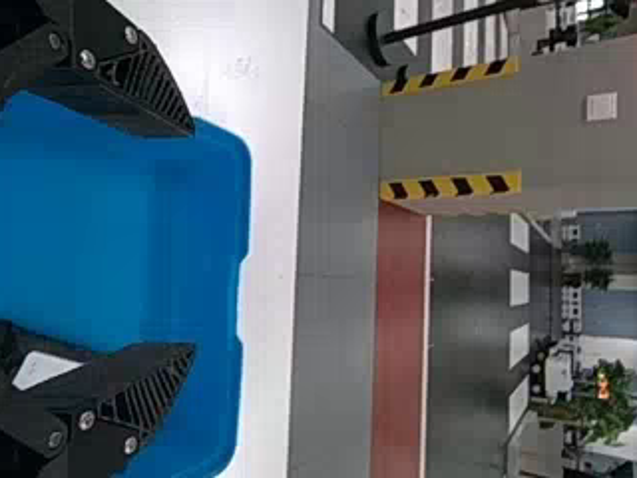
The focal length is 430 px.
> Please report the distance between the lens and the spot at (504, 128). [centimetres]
219.3 centimetres
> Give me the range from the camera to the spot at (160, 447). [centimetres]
40.5 centimetres
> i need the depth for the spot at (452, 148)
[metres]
2.339 metres
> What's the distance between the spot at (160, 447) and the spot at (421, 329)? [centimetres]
301.5 centimetres
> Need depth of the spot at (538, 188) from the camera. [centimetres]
210.9 centimetres
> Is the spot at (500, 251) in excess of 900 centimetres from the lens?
No
